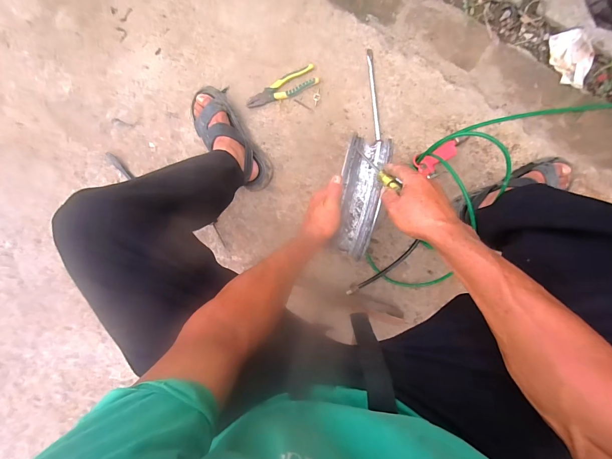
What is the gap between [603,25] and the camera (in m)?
0.722

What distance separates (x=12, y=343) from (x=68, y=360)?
23.3cm

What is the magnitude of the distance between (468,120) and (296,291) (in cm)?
61.6

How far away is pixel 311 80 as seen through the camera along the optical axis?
2.599ft

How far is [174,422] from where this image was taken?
0.224m

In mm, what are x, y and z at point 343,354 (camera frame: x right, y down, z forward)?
(50, 165, 403)

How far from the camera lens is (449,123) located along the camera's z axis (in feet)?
2.520

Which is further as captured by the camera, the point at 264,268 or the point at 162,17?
the point at 162,17

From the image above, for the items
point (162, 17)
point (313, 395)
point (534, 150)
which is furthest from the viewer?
point (162, 17)

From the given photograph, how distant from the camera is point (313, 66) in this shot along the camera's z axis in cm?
79.8

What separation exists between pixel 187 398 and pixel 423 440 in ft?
0.656

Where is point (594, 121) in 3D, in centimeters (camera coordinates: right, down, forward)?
(71.1, -26.6, 75.2)

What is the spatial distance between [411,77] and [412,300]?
58.1cm

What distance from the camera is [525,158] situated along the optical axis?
2.503 feet

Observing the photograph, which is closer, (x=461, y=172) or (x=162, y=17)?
(x=461, y=172)

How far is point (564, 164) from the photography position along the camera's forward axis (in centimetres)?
71.1

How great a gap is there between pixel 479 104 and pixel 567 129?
0.233 meters

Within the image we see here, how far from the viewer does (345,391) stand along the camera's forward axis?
13.83 inches

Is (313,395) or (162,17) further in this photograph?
(162,17)

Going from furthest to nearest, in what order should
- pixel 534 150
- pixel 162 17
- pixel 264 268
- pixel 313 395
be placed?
pixel 162 17 > pixel 534 150 > pixel 264 268 > pixel 313 395

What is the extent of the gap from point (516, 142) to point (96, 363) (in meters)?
1.382

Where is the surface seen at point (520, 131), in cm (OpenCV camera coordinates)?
(53.2, -24.3, 75.6)

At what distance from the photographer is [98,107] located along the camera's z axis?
88.3 centimetres
